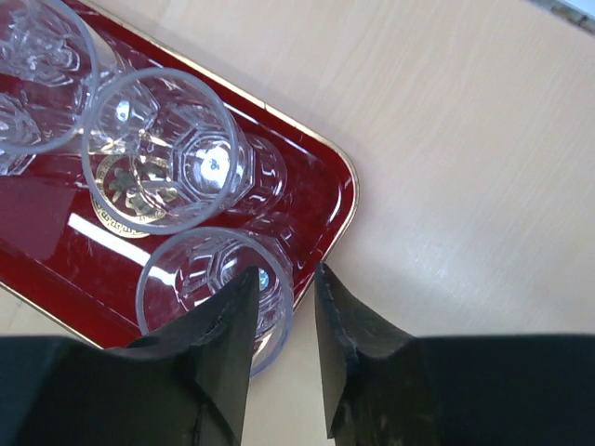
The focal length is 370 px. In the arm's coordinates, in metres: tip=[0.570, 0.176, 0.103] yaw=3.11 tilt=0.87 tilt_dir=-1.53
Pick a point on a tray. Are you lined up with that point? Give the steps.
Tray: pixel (71, 262)
Going straight down, the gripper lands at: (300, 259)
Offset right in the image ≈ -0.144 m
Offset up in the image ≈ -0.003 m
Image right, in the arm's axes = (cos(yaw), sin(yaw)) = (cos(3.11), sin(3.11)) = (-1.000, 0.032)
Image up, in the arm's axes = (-sin(yaw), cos(yaw)) = (-0.032, -1.000)
Move = offset right × image right + offset up × image up = -0.144 × (-1.000, 0.032) + (-0.003) × (-0.032, -1.000) = (0.144, -0.002) m
Goal = tip + move = (0.570, 0.176) + (0.144, -0.002) = (0.714, 0.174) m
Length of the move = √(0.144² + (-0.002)²) = 0.144 m
Lined up (within 0.02 m)? 0.144 ≥ 0.02, so no
